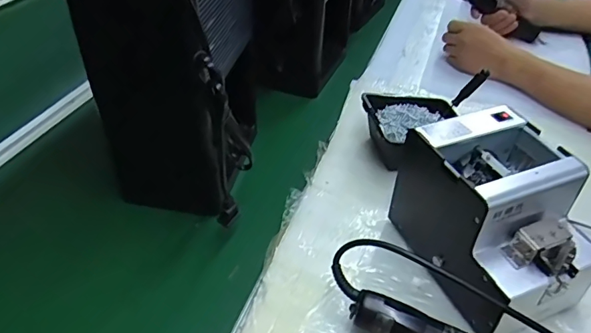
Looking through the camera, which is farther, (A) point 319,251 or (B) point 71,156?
(B) point 71,156

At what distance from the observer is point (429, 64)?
89.0 centimetres

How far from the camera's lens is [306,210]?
59.3 centimetres

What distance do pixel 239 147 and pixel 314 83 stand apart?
35.7 centimetres

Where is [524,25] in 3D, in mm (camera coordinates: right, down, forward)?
(462, -284, 969)

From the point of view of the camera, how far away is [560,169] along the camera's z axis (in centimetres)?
44.8

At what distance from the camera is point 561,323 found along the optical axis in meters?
0.487

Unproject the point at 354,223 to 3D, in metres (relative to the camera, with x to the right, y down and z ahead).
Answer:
(0.073, 0.070, 0.593)

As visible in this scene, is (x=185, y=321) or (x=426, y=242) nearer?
(x=426, y=242)

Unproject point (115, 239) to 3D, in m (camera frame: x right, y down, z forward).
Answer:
(-0.265, 0.108, 0.726)

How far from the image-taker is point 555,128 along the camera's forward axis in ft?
2.487

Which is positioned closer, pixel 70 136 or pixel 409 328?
pixel 409 328

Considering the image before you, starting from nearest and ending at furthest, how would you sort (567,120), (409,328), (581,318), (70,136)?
(409,328), (581,318), (70,136), (567,120)

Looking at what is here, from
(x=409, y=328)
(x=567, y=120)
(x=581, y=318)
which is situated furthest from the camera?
(x=567, y=120)

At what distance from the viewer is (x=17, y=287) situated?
0.710 m

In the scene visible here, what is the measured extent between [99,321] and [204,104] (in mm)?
410

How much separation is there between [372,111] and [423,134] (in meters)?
0.198

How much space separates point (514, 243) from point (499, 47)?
1.791 ft

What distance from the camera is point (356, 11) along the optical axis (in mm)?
1049

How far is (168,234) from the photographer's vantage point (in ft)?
2.374

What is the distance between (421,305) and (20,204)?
22.32 inches

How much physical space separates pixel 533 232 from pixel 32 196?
65.0 cm

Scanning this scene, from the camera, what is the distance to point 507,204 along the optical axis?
0.430 metres
